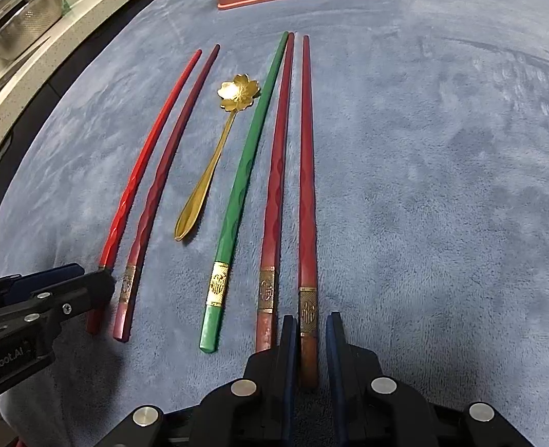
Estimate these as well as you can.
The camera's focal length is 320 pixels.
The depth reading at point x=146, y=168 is 7.9 inches.
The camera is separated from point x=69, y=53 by 15.4 inches.
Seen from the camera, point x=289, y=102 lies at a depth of 7.5 inches.
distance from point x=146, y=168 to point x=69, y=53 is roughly 16.1 inches
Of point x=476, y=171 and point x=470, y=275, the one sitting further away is point x=476, y=171.
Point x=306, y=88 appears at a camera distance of 7.5 inches.
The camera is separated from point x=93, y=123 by 10.4 inches.
